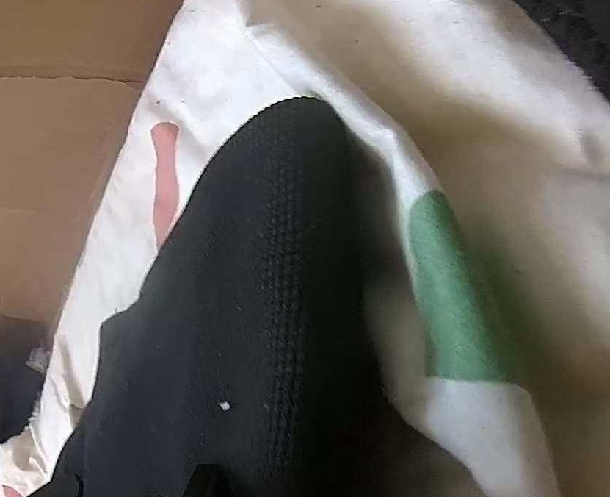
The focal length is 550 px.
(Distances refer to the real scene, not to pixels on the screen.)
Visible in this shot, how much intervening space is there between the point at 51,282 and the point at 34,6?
0.443 m

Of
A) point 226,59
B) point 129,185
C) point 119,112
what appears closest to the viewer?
point 226,59

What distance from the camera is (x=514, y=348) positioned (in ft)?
0.336

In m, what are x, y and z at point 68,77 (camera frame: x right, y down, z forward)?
(-0.176, -0.138, 0.381)

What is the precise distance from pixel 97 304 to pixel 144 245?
0.120m

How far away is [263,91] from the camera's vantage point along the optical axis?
20.5 centimetres

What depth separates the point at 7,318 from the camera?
0.739 m

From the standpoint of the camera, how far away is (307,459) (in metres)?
0.092

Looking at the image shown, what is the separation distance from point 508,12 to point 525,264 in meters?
0.061

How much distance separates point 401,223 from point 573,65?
52mm

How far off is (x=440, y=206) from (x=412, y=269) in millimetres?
14

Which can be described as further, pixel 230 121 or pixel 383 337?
pixel 230 121

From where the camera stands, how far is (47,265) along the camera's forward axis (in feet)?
2.061

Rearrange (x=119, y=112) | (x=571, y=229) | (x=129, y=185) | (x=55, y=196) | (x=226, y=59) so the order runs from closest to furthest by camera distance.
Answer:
(x=571, y=229), (x=226, y=59), (x=129, y=185), (x=119, y=112), (x=55, y=196)

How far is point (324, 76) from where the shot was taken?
14.6 cm

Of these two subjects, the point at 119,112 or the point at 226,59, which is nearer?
the point at 226,59

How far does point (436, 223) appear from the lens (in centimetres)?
10.7

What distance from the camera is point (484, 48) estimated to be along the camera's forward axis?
4.68 inches

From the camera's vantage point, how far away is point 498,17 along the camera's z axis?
0.117 m

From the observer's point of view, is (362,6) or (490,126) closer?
(490,126)

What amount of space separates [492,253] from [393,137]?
0.034 meters

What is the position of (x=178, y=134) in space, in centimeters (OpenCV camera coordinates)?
(-6.7, -6.3, 28.9)

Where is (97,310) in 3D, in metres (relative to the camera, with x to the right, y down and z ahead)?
(-0.165, 0.046, 0.414)
